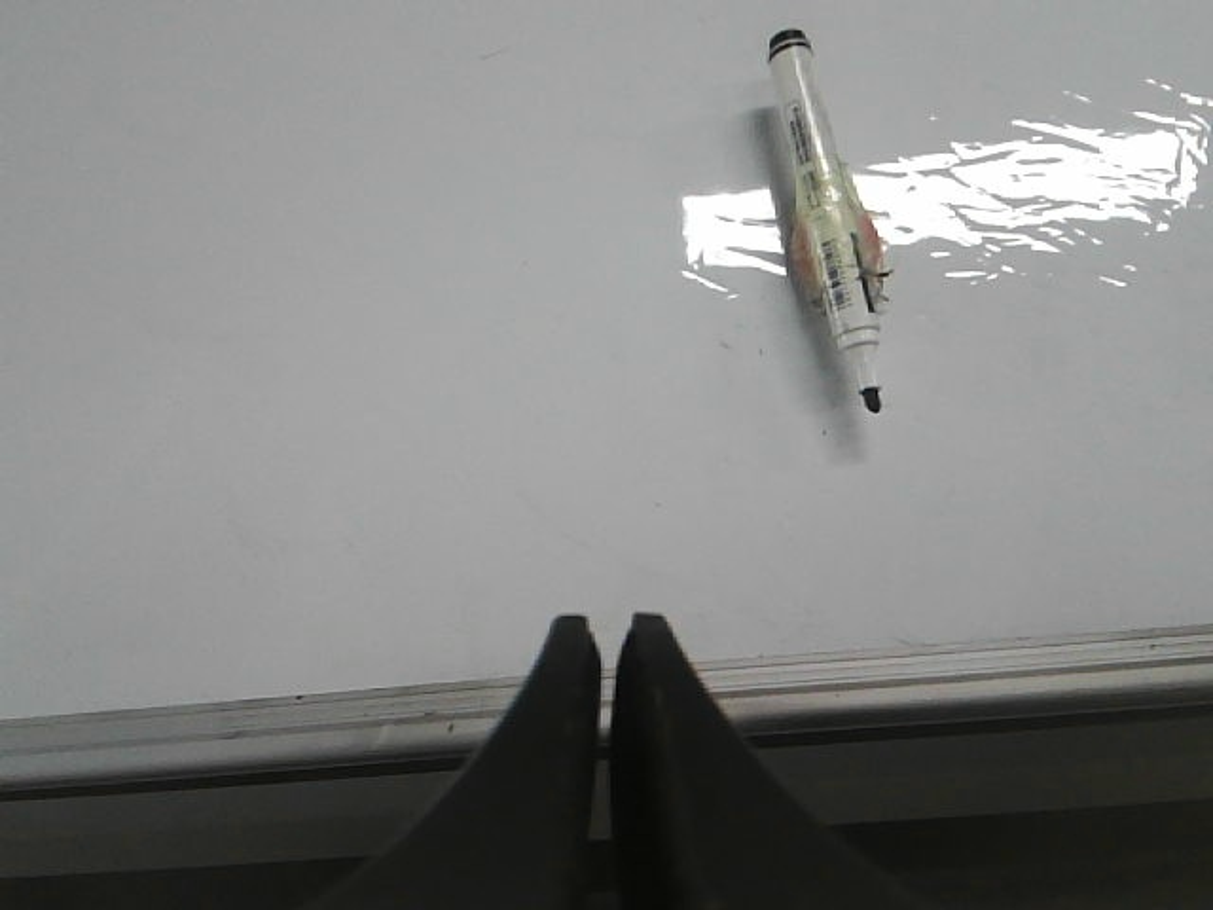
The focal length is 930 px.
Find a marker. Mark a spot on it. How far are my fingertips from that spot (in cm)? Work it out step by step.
Where the fingertips would meet: at (604, 682), depth ≈ 11.6 cm
Marker: at (836, 254), depth ≈ 30.0 cm
Ahead = object depth - fingertip depth = 30.0 - 11.6 = 18.4 cm
Right of the fingertips ≈ 7.4 cm
Down from the fingertips ≈ -8.5 cm
Total distance = sqrt(ahead^2 + right^2 + down^2) = sqrt(18.4^2 + 7.4^2 + (-8.5)^2) = 21.6 cm
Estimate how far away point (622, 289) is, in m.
0.33
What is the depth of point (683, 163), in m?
0.34
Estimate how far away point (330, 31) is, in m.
0.37
